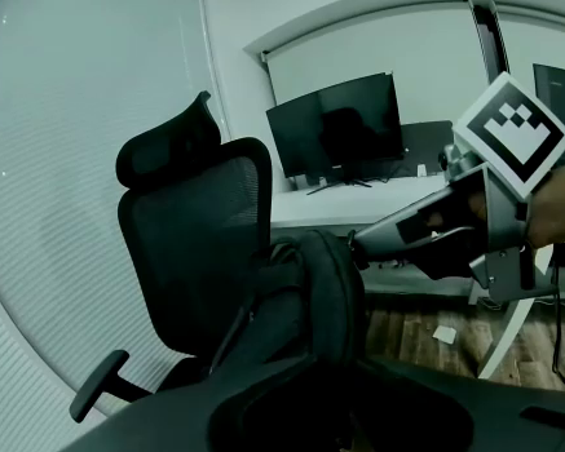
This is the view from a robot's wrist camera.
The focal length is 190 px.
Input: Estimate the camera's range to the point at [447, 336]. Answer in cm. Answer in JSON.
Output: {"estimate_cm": 71.5}
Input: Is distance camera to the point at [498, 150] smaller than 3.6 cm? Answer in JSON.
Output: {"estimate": false}
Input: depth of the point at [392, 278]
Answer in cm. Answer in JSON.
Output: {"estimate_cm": 128.2}
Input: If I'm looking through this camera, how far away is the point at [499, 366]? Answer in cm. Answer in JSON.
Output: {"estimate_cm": 41.1}
